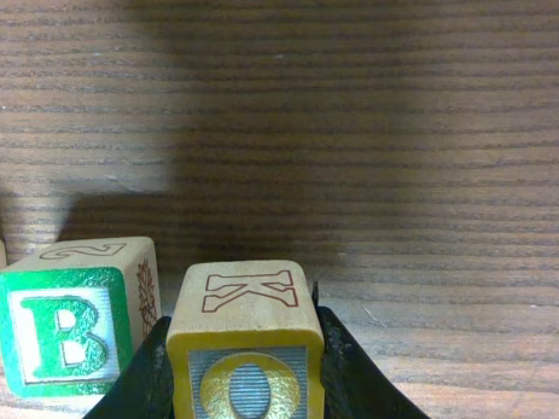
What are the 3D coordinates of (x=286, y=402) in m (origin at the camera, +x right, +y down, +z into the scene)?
(0.001, 0.038, 0.078)

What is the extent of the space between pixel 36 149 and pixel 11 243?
0.029m

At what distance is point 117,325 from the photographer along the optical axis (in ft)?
0.270

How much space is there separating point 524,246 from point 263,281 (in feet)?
0.262

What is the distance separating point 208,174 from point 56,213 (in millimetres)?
46

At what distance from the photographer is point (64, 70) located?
10.2 cm

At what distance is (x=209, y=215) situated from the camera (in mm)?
111

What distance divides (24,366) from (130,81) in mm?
76

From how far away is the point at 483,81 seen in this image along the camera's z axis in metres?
0.113

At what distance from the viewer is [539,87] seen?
0.115 meters

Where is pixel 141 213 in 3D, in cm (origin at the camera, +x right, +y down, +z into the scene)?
(-4.0, 0.1, 10.9)

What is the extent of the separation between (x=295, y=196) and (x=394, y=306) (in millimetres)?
44

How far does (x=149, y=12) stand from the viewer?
102 mm

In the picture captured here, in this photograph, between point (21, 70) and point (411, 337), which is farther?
point (411, 337)

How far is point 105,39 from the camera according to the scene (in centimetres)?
10.2

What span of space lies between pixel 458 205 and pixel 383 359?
0.050 meters

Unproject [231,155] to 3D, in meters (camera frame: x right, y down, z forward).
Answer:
(-0.014, -0.015, 0.109)

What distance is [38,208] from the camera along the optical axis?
4.18 inches

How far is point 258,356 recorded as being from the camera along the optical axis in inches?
2.94
